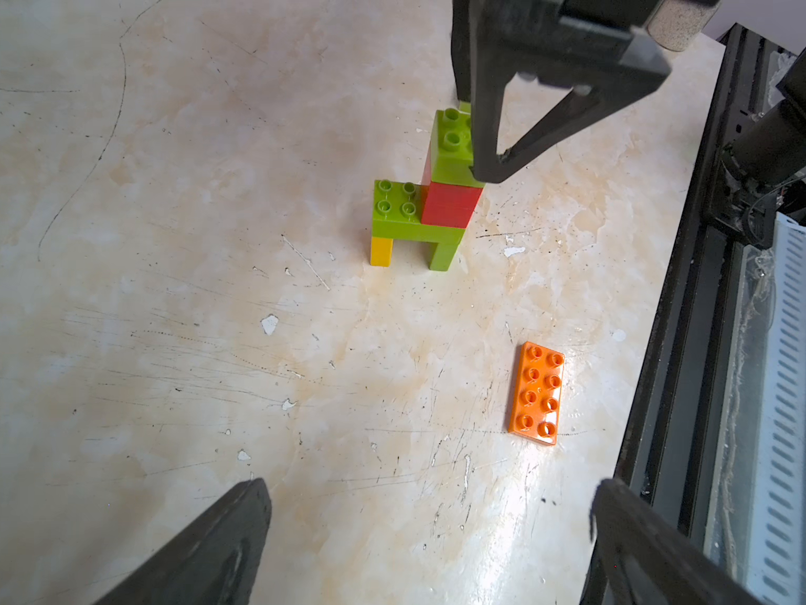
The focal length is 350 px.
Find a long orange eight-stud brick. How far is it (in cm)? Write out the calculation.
Pixel: (538, 390)
Opposite edges: (532, 439), (544, 347)
Size in pixels = √((544 − 532)² + (439 − 347)²) = 93 px
Actual size ≈ 6.3 cm
Distance = focal length × actual size / size in pixels = 350 × 6.3 / 93 = 23.7 cm
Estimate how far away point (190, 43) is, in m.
0.34
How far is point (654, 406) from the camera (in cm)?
26.9
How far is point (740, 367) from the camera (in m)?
0.29
